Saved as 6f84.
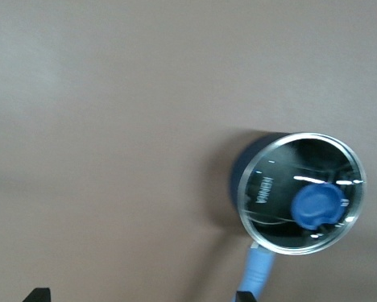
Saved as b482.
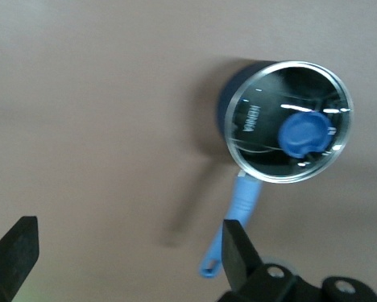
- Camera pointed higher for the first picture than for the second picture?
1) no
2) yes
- 2) yes
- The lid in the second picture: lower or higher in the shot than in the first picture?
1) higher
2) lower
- 1) higher
